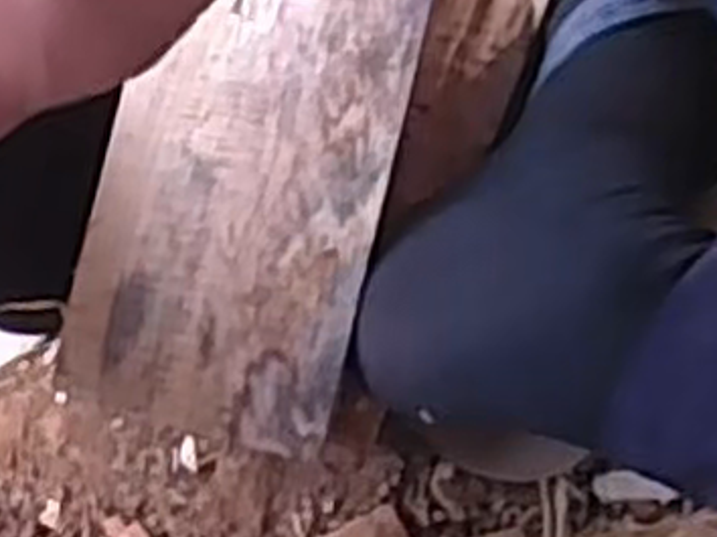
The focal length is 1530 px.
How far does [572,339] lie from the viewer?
1.510 ft

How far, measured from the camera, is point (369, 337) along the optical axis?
1.604ft

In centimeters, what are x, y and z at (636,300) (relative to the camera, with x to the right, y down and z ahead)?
(8.1, 0.9, 45.3)

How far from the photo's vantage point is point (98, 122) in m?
0.49

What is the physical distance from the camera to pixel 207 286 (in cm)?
49.3

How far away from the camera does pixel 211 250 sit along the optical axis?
0.49 m

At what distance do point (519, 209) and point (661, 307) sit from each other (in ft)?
0.18

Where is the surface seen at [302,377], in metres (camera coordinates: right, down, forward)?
(-0.018, 0.035, 0.490)

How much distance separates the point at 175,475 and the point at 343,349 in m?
0.14

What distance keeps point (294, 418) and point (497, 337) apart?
0.07m

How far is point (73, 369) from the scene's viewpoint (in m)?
0.49

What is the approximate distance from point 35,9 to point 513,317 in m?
0.23

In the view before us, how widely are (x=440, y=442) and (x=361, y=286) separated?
10.3 centimetres

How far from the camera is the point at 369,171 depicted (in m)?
0.49

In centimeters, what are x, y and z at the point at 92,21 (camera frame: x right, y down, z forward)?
(-5.1, -4.7, 28.6)

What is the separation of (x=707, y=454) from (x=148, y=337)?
177 mm

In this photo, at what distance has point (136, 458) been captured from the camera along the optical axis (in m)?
0.60

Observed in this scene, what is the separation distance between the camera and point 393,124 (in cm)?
49.0
